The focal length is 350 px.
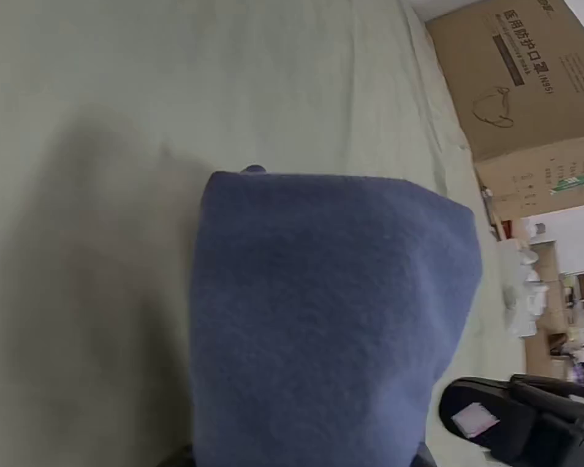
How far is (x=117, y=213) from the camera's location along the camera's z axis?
4.07 inches

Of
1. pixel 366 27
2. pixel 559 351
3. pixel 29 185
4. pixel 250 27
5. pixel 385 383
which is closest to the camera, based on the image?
pixel 385 383

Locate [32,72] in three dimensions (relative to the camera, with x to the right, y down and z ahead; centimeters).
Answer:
(-8.3, -5.7, 8.7)

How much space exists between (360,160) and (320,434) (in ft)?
0.724

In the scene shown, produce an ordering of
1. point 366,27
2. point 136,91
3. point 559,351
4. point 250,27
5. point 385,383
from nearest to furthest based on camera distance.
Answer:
point 385,383 < point 136,91 < point 250,27 < point 366,27 < point 559,351

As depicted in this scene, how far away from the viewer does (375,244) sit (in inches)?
2.59

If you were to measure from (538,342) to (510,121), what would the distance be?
4.172ft

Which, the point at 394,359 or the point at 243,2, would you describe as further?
the point at 243,2

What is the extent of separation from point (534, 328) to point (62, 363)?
1.167 meters

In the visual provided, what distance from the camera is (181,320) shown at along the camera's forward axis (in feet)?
0.366

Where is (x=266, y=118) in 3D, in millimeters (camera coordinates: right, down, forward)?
(-13, -60, 177)

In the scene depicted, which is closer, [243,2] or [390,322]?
[390,322]

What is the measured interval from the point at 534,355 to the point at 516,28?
1509 mm

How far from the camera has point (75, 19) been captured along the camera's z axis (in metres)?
0.101

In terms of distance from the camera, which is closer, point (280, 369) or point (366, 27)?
point (280, 369)

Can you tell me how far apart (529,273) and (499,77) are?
1.913ft

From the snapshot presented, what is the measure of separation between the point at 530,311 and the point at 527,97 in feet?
1.988

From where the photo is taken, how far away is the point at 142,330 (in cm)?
10.0

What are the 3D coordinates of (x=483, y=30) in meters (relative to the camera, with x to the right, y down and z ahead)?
(0.601, -0.681, 0.911)

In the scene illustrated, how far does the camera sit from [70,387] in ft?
0.254

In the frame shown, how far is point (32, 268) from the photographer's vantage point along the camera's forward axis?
79mm

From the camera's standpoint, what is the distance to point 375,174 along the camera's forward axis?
0.269 metres

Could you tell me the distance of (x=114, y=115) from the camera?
0.359 ft
